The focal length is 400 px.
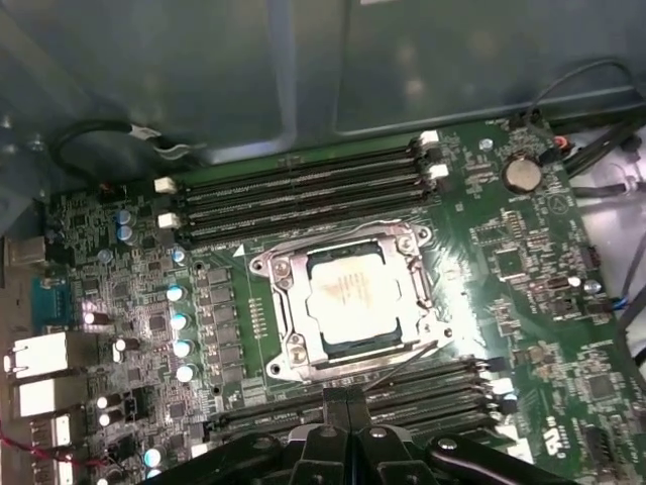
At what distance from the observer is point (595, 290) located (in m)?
0.22

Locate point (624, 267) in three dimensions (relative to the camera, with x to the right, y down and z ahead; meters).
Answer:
(0.185, 0.013, 0.241)

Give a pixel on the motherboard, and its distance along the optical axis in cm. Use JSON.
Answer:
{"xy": [525, 263], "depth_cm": 22.6}

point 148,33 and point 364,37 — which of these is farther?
point 364,37

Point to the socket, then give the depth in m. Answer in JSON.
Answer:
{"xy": [288, 303], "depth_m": 0.212}

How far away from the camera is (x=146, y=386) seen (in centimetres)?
20.5

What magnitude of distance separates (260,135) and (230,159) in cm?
2.6

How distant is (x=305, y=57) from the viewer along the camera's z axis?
0.16 metres

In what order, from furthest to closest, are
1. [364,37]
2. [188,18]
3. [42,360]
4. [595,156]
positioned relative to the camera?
[595,156], [42,360], [364,37], [188,18]

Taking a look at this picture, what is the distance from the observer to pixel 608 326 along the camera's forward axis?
0.22 m

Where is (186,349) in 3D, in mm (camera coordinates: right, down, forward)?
(-68, 52, 202)

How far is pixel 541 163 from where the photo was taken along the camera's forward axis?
23.8 centimetres

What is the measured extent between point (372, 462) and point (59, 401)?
6.15 inches

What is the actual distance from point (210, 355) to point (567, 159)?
0.804 ft

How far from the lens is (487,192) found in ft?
0.77

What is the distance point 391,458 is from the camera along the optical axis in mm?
99

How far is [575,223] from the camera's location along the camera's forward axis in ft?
0.76

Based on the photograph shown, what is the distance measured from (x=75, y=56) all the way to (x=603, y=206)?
29.0 cm

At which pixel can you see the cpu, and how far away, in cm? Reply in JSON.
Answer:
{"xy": [353, 295], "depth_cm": 21.1}

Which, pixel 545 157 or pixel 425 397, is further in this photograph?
pixel 545 157
